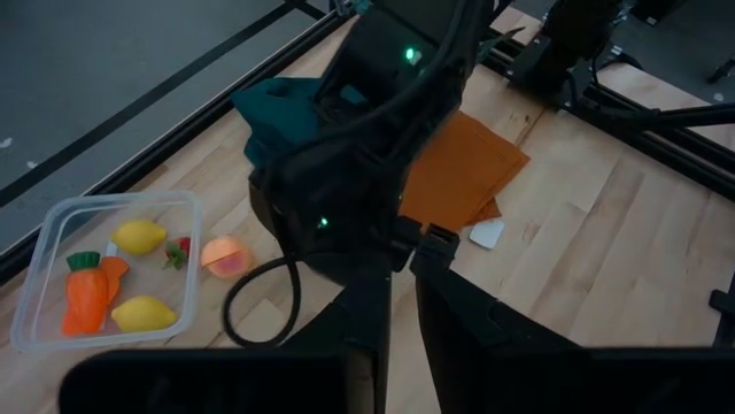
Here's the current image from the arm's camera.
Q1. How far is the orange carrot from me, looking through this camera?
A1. ~41.1 cm

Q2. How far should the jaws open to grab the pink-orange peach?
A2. ~5.5 cm

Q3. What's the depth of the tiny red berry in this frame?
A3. ~46.2 cm

